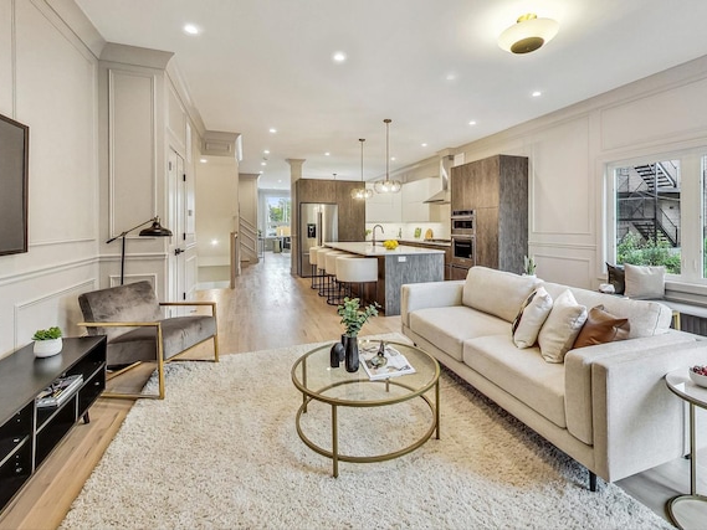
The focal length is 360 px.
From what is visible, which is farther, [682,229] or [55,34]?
[682,229]

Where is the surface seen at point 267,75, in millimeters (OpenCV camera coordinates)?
(-956, -2144, 4143)

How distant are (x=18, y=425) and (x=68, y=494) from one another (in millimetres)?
406

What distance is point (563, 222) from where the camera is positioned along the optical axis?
5.33m

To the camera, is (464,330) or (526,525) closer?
(526,525)

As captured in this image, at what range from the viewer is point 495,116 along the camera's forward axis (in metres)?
5.51

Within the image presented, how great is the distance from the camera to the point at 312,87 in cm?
446

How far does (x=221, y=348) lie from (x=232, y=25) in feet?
9.89

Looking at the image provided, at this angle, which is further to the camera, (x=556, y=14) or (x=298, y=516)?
(x=556, y=14)

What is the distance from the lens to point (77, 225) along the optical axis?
322 cm

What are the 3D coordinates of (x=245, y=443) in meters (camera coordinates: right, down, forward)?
(-0.62, 1.04, 2.13)

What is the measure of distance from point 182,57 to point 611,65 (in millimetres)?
4484

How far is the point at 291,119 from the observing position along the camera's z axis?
228 inches

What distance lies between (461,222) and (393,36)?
4.01 metres

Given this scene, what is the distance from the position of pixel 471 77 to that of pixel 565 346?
11.1 feet

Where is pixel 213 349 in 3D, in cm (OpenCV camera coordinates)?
(-142, 86, 377)

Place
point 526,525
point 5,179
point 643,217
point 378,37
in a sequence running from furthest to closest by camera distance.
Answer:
point 643,217 > point 378,37 > point 5,179 > point 526,525

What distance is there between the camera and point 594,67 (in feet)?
12.4

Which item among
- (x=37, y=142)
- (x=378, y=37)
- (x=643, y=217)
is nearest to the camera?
(x=37, y=142)

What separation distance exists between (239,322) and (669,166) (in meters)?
5.53

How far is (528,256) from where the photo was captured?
595 cm

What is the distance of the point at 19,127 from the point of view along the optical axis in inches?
91.7

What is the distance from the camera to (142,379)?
3096mm
